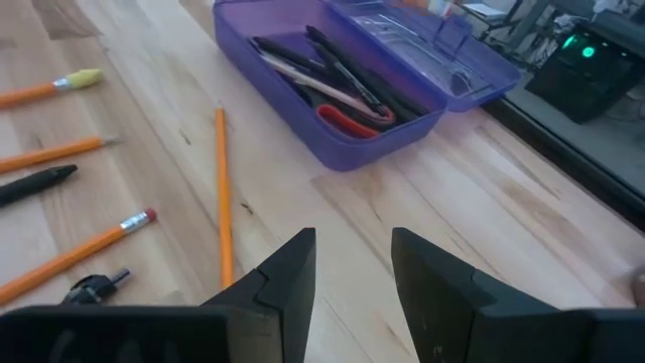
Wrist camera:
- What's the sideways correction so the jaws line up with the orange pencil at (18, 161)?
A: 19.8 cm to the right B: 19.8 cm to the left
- B: 19.8 cm to the left
